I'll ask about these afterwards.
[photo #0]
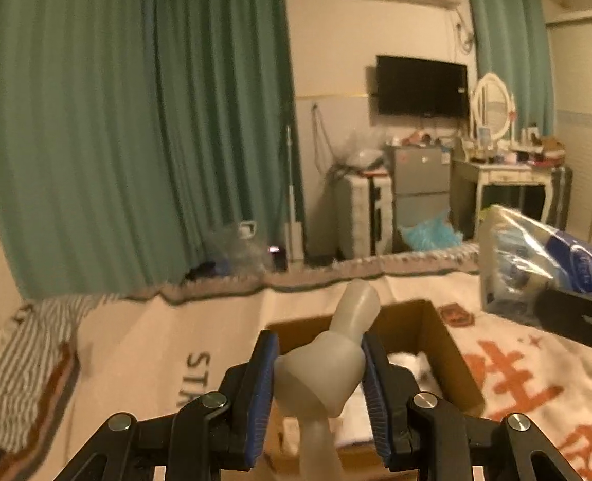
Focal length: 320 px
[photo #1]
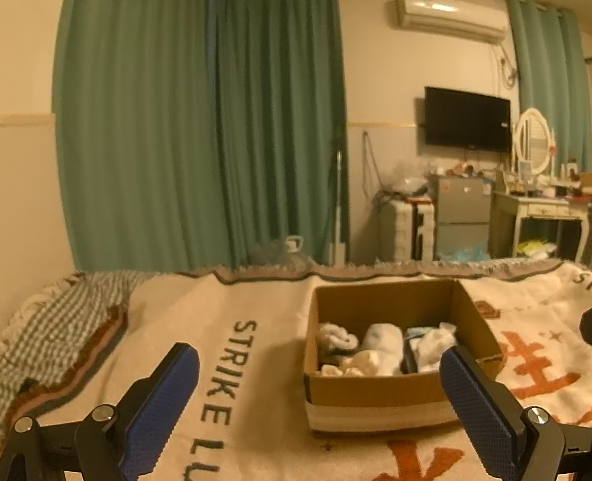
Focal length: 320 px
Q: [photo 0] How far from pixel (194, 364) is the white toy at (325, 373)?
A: roughly 1.4 ft
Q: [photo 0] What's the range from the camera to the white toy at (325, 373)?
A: roughly 0.3 ft
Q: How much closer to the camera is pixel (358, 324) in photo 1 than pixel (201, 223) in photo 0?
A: 5.8 ft
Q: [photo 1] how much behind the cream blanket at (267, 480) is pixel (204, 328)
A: roughly 0.8 ft
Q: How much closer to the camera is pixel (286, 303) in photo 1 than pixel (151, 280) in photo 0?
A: 3.3 ft
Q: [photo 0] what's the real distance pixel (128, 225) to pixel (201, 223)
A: roughly 2.7 ft
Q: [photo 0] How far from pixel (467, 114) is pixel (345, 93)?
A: roughly 3.0 ft
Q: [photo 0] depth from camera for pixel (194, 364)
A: roughly 1.5 ft
